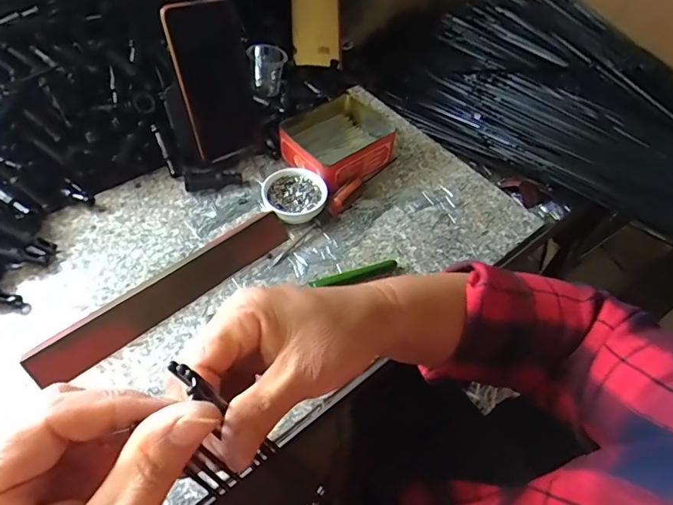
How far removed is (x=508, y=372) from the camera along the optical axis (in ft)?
1.055

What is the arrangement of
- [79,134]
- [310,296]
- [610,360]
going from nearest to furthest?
[310,296], [610,360], [79,134]

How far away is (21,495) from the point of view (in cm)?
14.0

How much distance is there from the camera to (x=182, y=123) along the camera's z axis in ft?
1.668

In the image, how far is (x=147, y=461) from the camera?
0.480ft

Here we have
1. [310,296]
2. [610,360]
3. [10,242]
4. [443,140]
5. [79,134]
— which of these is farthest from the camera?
[443,140]

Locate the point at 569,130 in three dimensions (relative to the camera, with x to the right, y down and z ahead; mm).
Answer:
(311, -162, 578)

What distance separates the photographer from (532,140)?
58.8cm

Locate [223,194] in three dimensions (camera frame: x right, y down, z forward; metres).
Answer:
(-0.136, -0.069, 0.534)

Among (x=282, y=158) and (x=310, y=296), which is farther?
(x=282, y=158)

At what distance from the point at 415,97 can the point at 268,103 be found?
258 mm

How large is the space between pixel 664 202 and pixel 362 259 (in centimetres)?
34.9

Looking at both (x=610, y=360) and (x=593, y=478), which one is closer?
(x=593, y=478)

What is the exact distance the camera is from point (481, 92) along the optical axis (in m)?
0.642

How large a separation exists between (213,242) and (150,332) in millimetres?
116

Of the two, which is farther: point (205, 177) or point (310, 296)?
point (205, 177)

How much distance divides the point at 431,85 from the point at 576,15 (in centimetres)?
23.4

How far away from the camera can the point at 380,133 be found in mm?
591

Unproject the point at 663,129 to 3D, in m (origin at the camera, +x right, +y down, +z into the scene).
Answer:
(0.400, -0.150, 0.527)

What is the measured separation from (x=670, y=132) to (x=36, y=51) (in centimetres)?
75.3

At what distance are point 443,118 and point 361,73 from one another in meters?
0.177

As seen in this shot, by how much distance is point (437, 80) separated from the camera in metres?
0.694

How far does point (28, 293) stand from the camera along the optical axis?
0.448 m
